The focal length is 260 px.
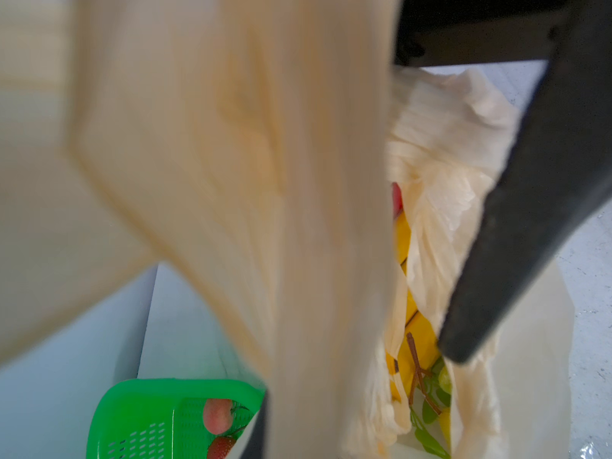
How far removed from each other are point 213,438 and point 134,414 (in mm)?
106

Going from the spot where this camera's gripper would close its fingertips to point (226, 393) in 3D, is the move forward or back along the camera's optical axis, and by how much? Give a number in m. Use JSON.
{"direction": "forward", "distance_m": 0.145}

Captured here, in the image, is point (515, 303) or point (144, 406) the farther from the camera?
point (144, 406)

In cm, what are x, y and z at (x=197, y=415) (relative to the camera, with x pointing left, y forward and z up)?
(15.2, 35.5, -24.2)

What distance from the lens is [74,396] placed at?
35.2 centimetres

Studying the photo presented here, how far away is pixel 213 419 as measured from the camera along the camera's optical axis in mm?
302

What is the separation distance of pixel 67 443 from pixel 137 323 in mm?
163

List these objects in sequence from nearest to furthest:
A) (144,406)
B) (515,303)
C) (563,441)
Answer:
(515,303) → (563,441) → (144,406)

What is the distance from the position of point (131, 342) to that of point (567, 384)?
21.63 inches

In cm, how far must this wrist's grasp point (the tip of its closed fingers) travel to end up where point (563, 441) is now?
26.5

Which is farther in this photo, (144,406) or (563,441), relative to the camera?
(144,406)

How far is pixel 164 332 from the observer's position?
0.407 metres

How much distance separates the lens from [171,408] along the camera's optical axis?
14.21 inches

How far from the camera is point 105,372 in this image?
1.269 ft

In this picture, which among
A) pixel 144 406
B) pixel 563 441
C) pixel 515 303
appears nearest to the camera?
pixel 515 303

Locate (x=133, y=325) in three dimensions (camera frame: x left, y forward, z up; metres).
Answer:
(0.293, 0.423, -0.152)

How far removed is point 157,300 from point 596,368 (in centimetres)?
52.8

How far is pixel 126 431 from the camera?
316 mm

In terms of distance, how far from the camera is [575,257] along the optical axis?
0.240 m

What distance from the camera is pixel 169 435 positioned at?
35.6 centimetres

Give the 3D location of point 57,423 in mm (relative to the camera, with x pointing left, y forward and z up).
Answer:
(340, 335, -247)

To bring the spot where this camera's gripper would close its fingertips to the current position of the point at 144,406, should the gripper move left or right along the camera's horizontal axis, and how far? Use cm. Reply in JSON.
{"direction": "left", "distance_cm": 20.7}

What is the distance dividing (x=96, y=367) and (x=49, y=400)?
57 millimetres

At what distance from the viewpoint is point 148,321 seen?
1.460ft

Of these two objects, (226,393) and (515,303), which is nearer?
(515,303)

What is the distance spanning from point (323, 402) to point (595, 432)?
260mm

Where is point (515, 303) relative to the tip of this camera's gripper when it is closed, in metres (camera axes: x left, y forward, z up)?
(-0.053, -0.033, 0.034)
